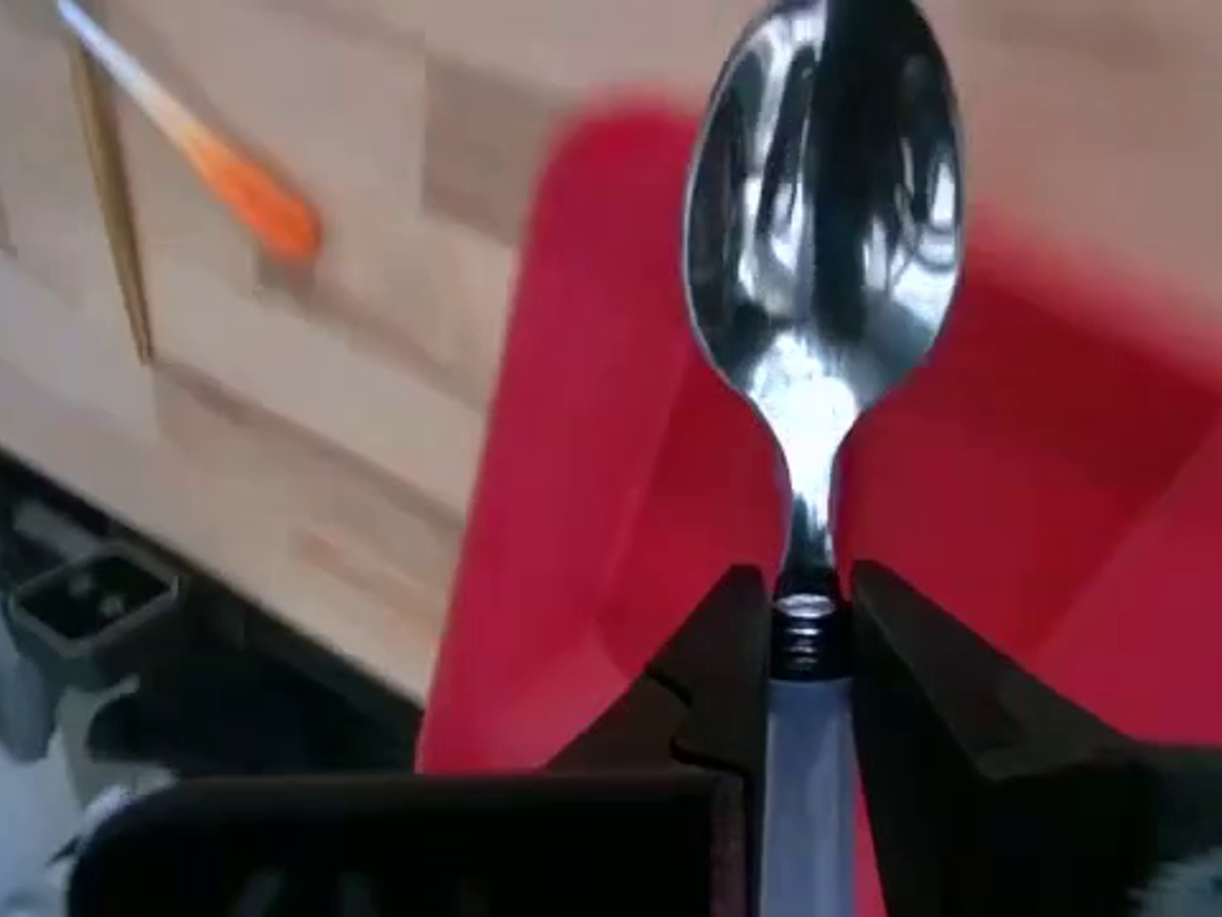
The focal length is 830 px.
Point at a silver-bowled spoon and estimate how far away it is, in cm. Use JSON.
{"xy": [826, 187], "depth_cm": 10.2}
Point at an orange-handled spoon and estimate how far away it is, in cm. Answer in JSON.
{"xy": [271, 207], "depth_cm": 24.2}
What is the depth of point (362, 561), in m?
0.30
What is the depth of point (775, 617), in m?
0.10
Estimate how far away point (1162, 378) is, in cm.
16.4
